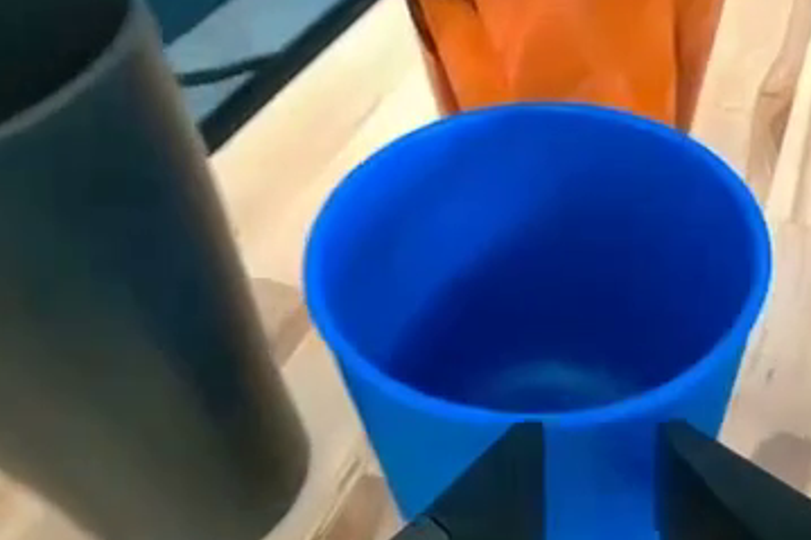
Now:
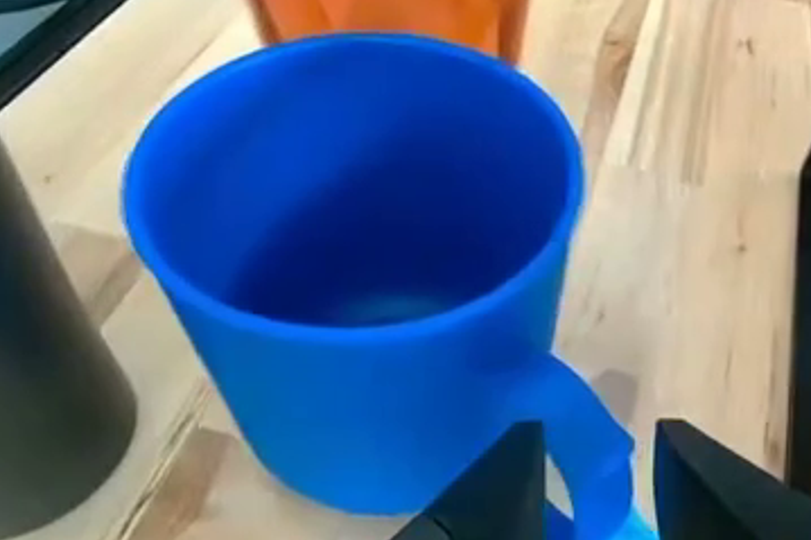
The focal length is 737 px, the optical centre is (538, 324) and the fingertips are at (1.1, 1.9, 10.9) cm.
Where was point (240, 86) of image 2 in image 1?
[416, 159]
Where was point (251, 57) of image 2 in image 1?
[427, 129]
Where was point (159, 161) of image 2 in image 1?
[336, 234]
